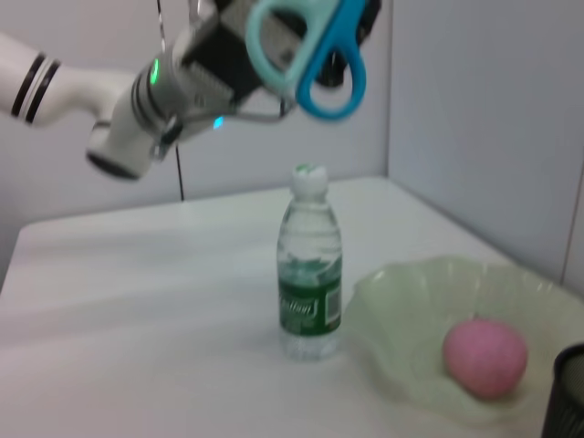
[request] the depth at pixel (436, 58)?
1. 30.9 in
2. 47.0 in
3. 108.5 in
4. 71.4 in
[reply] 1. 30.9 in
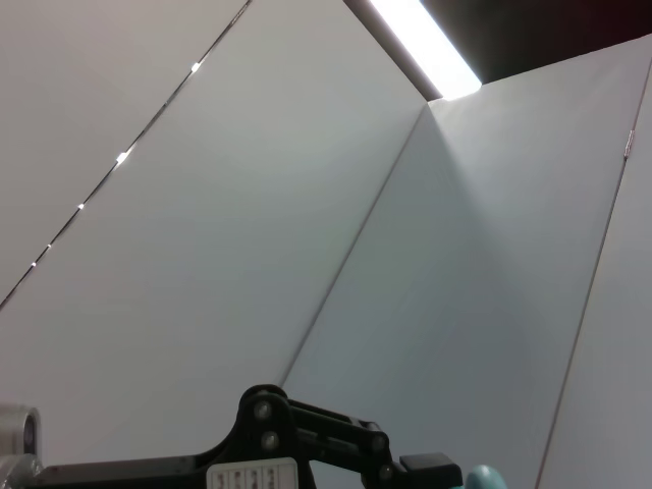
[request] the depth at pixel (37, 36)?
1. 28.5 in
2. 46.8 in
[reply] 1. 28.5 in
